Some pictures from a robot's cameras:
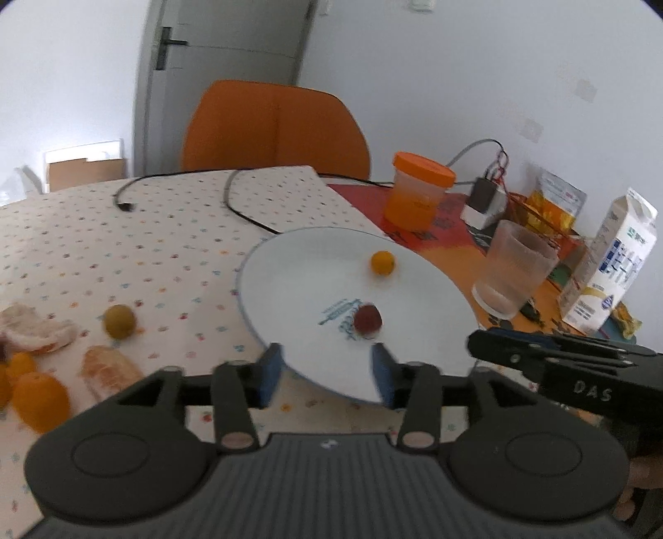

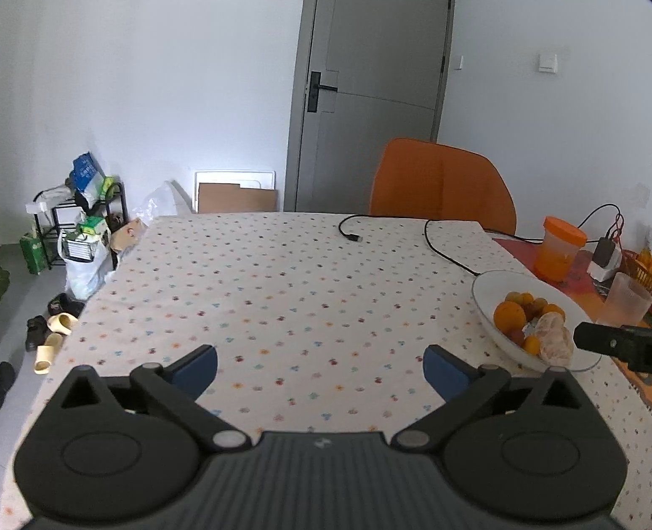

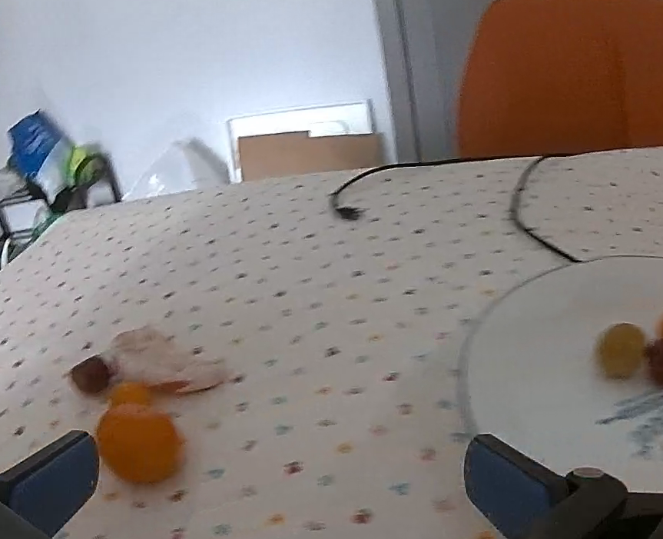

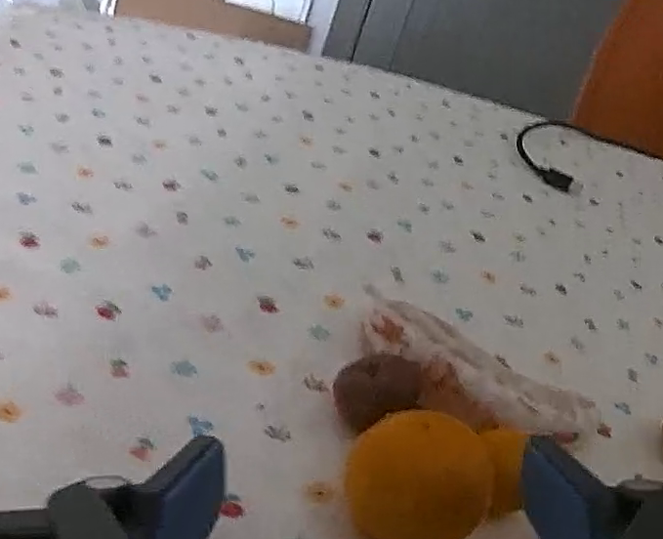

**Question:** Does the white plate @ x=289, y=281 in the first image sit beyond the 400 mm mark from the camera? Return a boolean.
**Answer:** False

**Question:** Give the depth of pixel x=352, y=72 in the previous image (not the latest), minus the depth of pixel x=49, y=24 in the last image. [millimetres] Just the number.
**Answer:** 1272

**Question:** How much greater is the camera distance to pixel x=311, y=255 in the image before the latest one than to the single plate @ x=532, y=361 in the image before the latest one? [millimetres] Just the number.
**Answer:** 175

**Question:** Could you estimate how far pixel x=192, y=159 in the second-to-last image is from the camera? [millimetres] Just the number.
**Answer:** 1726

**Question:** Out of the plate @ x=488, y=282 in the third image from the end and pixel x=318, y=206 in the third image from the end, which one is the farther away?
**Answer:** pixel x=318, y=206 in the third image from the end

